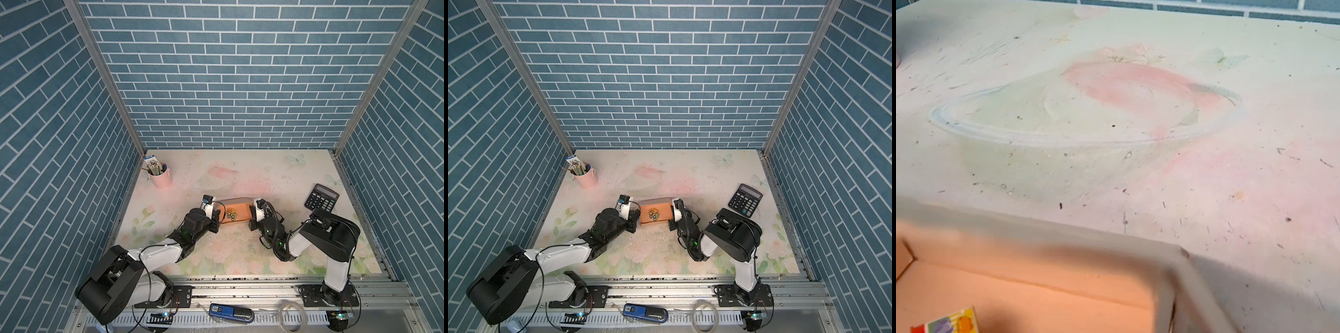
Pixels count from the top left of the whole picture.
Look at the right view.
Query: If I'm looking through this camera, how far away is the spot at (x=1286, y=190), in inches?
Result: Roughly 9.4 in.
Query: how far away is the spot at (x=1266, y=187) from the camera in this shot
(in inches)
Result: Close to 9.6 in.
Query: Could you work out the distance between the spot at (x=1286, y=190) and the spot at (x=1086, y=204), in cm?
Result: Straight line: 12.8 cm.
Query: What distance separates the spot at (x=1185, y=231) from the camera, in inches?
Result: It's 8.8 in away.
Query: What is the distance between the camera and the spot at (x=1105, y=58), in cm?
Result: About 41.7 cm.
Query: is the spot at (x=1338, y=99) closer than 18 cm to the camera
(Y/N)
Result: N
